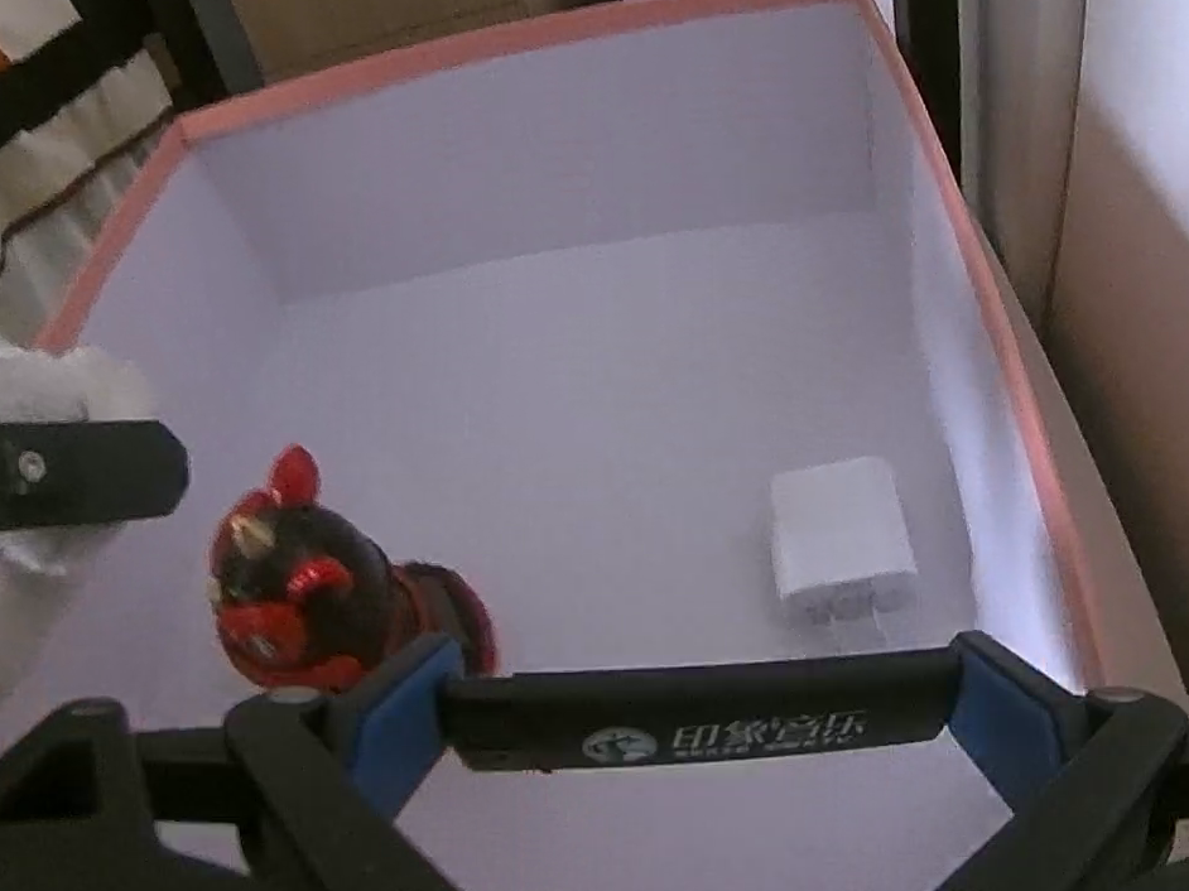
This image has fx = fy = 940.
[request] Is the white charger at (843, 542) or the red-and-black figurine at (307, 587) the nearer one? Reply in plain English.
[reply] That's the red-and-black figurine.
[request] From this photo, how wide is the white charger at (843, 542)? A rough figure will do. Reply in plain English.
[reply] Probably around 43 mm.
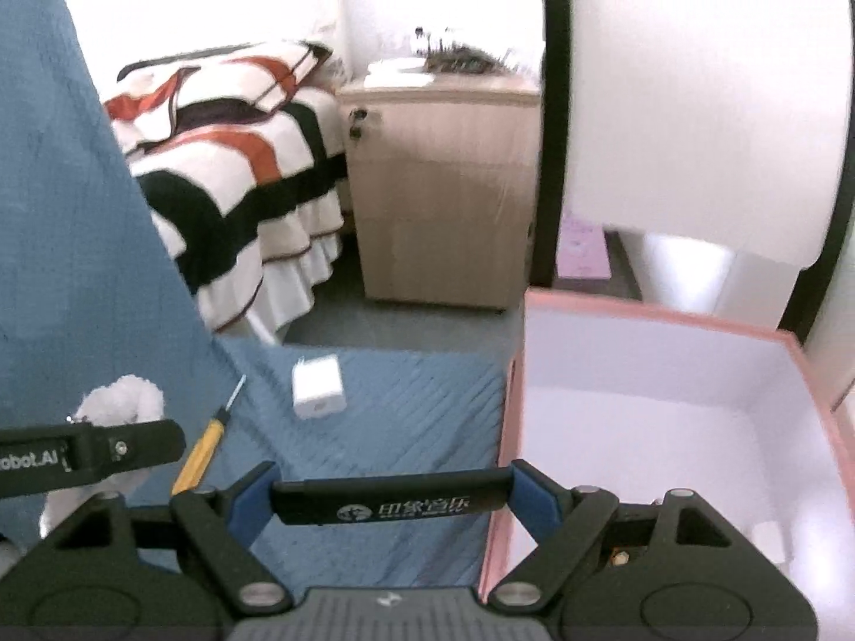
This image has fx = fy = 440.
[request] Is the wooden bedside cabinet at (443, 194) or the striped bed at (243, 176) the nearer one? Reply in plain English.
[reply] That's the striped bed.
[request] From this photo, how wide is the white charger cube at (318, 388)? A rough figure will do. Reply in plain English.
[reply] Probably around 54 mm.
